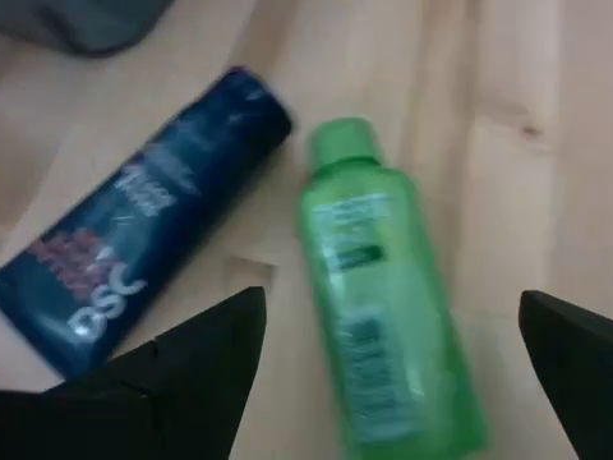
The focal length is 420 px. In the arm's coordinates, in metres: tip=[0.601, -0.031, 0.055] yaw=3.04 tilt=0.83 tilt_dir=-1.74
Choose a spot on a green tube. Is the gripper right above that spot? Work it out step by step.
Green tube: at (378, 293)
Spot straight below the gripper: (394, 306)
Offset right in the image ≈ -0.005 m
Offset up in the image ≈ 0.001 m
Image right, in the arm's axes = (cos(yaw), sin(yaw)) = (cos(3.04), sin(3.04)) = (-0.995, 0.101)
Image up, in the arm's axes = (-sin(yaw), cos(yaw)) = (-0.101, -0.995)
Move = offset right × image right + offset up × image up = -0.005 × (-0.995, 0.101) + 0.001 × (-0.101, -0.995) = (0.005, -0.002) m
Goal = tip + move = (0.601, -0.031) + (0.005, -0.002) = (0.606, -0.033) m
Length of the move = √(0.005² + (-0.002)²) = 0.005 m
Lined up (within 0.02 m)? 0.005 < 0.02, so yes
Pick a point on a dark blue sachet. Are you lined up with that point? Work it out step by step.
Dark blue sachet: at (136, 268)
Spot straight below the gripper: (394, 306)
Offset right in the image ≈ -0.073 m
Offset up in the image ≈ 0.013 m
Image right, in the arm's axes = (cos(yaw), sin(yaw)) = (cos(3.04), sin(3.04)) = (-0.995, 0.101)
Image up, in the arm's axes = (-sin(yaw), cos(yaw)) = (-0.101, -0.995)
Move = offset right × image right + offset up × image up = -0.073 × (-0.995, 0.101) + 0.013 × (-0.101, -0.995) = (0.071, -0.020) m
Goal = tip + move = (0.601, -0.031) + (0.071, -0.020) = (0.672, -0.051) m
Length of the move = √(0.071² + (-0.020)²) = 0.074 m
Lined up (within 0.02 m)? 0.074 ≥ 0.02, so no
